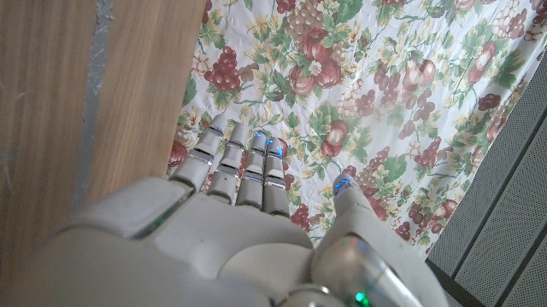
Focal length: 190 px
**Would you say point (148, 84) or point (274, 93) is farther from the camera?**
point (274, 93)

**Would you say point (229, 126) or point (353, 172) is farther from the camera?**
point (353, 172)

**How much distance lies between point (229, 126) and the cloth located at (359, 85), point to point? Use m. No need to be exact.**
0.34 m

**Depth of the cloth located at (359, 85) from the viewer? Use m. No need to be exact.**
0.48 m

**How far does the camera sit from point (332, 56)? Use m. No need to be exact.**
0.46 m

